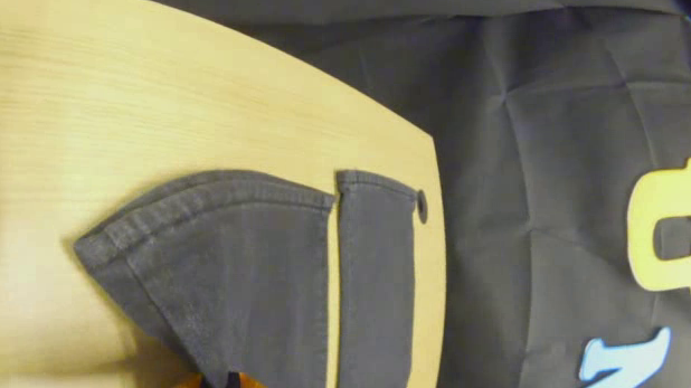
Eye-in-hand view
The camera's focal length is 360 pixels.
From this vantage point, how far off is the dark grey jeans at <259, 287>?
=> 25.8 cm, roughly.
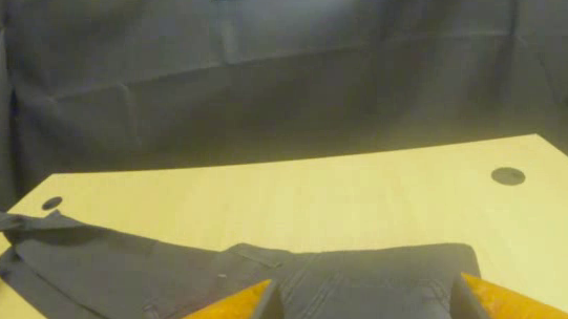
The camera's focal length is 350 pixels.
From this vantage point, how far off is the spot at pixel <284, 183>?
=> 52.8 cm, roughly.
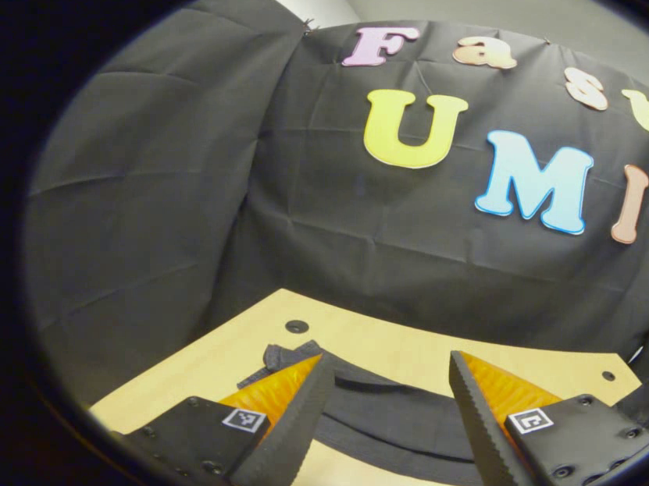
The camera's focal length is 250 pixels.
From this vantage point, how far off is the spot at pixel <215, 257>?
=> 129.5 cm, roughly.
